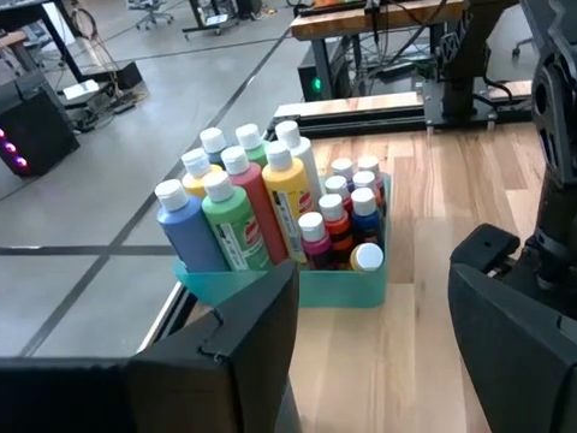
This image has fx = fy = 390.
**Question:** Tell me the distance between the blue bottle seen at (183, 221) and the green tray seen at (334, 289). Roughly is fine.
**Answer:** About 7 inches.

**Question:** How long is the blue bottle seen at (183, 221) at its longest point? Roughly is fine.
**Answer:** I'd say 4 inches.

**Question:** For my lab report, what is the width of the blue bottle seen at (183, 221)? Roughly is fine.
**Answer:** The blue bottle seen at (183, 221): about 2 inches.

